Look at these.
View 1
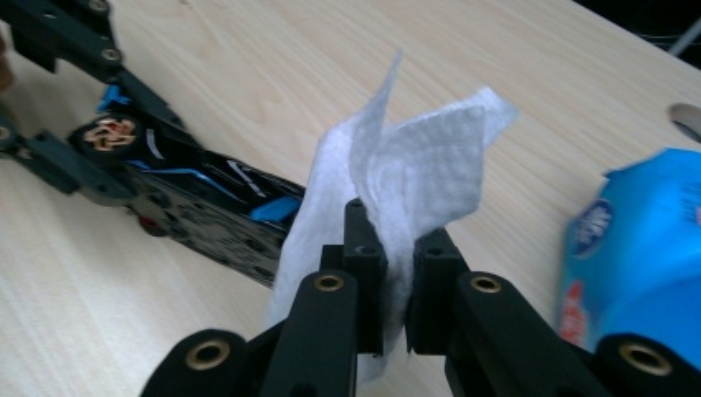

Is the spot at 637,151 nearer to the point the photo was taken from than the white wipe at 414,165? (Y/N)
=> N.
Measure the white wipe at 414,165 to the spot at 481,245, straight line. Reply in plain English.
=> Straight-line distance, the white wipe at 414,165 to the spot at 481,245: 13.3 centimeters.
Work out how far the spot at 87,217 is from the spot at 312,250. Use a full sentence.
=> The spot at 87,217 and the spot at 312,250 sit about 14.9 centimeters from each other.
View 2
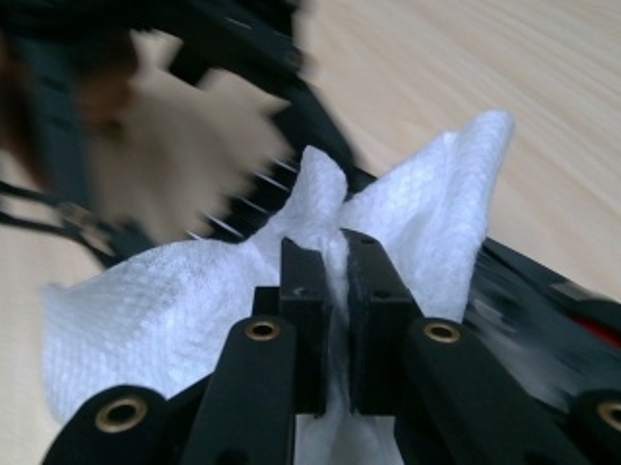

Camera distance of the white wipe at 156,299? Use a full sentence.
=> In camera coordinates, the white wipe at 156,299 has a depth of 9.4 centimeters.
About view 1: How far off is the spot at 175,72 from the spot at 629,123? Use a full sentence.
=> distance from the spot at 629,123 to the spot at 175,72 is roughly 34.5 centimeters
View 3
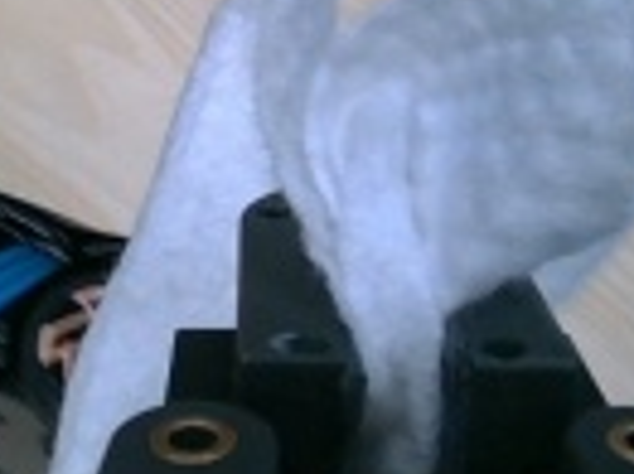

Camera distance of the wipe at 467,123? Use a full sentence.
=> From the lens, the wipe at 467,123 is about 8.9 centimeters away.
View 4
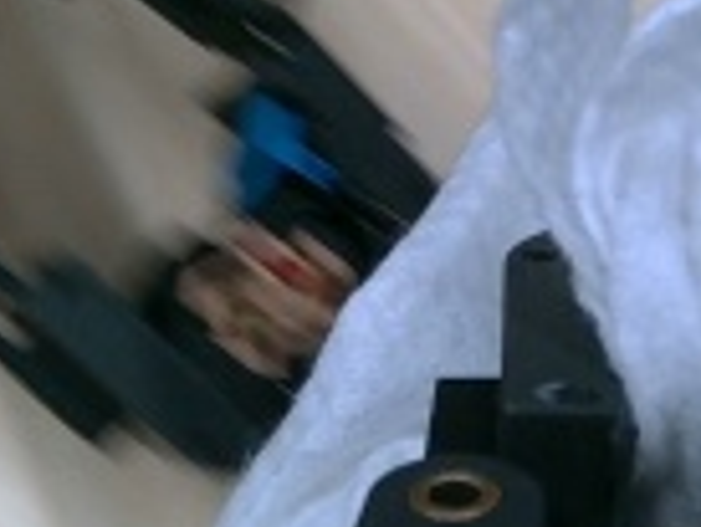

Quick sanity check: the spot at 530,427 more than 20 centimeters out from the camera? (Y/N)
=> N.
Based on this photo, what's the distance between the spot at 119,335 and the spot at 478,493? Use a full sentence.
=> A straight line from the spot at 119,335 to the spot at 478,493 would be 7.3 centimeters long.
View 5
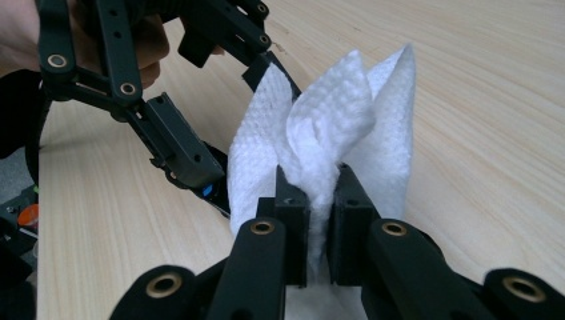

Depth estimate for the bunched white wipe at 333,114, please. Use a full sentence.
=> From where the picture was taken, the bunched white wipe at 333,114 is about 9.3 centimeters away.
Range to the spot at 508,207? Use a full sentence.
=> The spot at 508,207 lies at roughly 16.7 centimeters from the camera.
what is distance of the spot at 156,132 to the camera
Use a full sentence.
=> From where the picture was taken, the spot at 156,132 is about 11.5 centimeters away.
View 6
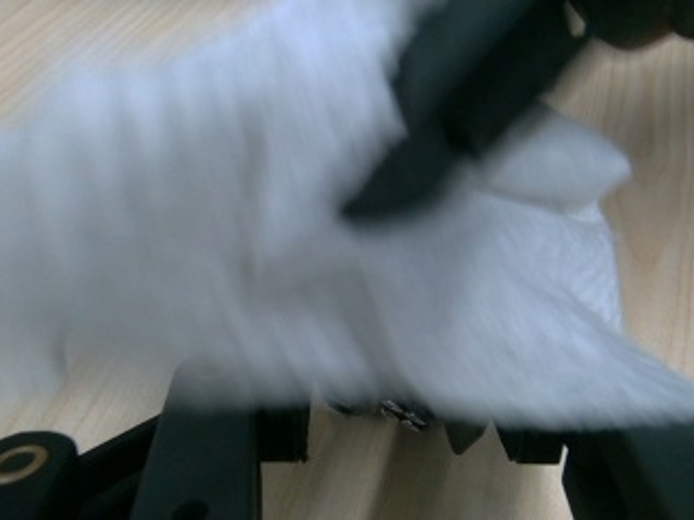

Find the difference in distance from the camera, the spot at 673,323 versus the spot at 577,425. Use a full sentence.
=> The extra depth of the spot at 673,323 over the spot at 577,425 is 7.6 centimeters.
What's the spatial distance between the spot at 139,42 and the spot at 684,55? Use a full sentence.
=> As the crow flies, the spot at 139,42 to the spot at 684,55 is 24.7 centimeters.
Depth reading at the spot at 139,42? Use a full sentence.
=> Relative to the camera, the spot at 139,42 sits at a depth of 20.9 centimeters.
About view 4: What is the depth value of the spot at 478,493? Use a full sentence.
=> The image puts the spot at 478,493 at a depth of 7.0 centimeters.
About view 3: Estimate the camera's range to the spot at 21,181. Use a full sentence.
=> Judging by eye, the spot at 21,181 is 22.0 centimeters from the camera.
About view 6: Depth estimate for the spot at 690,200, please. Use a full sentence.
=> Relative to the camera, the spot at 690,200 sits at a depth of 16.6 centimeters.
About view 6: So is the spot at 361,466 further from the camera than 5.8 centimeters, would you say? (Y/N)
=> Y.
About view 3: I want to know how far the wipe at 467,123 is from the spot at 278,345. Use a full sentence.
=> A straight line from the wipe at 467,123 to the spot at 278,345 would be 2.6 centimeters long.
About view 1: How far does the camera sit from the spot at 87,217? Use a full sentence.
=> The distance from the camera to the spot at 87,217 comes out to 18.5 centimeters.
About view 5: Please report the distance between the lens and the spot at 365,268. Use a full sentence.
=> Measured from the camera, the spot at 365,268 is 7.4 centimeters away.
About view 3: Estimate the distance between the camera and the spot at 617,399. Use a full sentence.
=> The z-distance from the camera to the spot at 617,399 is 21.2 centimeters.
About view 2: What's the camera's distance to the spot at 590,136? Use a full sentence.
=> Judging by eye, the spot at 590,136 is 20.3 centimeters from the camera.
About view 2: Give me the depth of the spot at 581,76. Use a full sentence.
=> The camera depth at the spot at 581,76 is 23.0 centimeters.
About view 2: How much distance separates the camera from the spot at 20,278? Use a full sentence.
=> Relative to the camera, the spot at 20,278 sits at a depth of 15.3 centimeters.
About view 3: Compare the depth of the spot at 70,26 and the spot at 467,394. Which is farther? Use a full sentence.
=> From the camera's viewpoint, the farther of the spot at 70,26 and the spot at 467,394 is the spot at 70,26.
